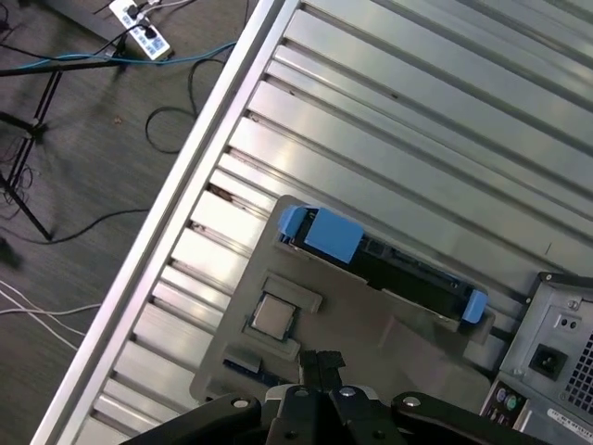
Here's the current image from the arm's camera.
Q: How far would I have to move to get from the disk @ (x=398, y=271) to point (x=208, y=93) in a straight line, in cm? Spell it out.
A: One hundred sixteen centimetres
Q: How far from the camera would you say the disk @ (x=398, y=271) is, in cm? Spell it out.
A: Twenty centimetres
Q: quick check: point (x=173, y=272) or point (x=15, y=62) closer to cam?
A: Point (x=173, y=272)
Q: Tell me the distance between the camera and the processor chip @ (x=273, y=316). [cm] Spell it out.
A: Thirty-three centimetres
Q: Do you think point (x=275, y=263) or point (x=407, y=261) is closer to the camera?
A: Point (x=407, y=261)
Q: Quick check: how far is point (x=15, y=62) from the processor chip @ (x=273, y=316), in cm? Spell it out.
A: One hundred thirty-seven centimetres
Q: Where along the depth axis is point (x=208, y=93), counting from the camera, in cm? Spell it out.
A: One hundred twenty-one centimetres
